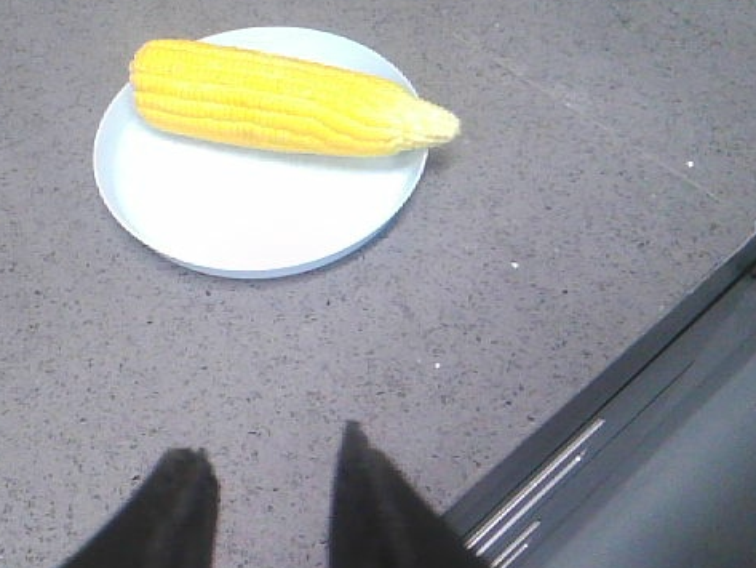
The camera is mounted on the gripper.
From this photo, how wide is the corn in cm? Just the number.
4.7
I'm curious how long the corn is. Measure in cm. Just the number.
17.6
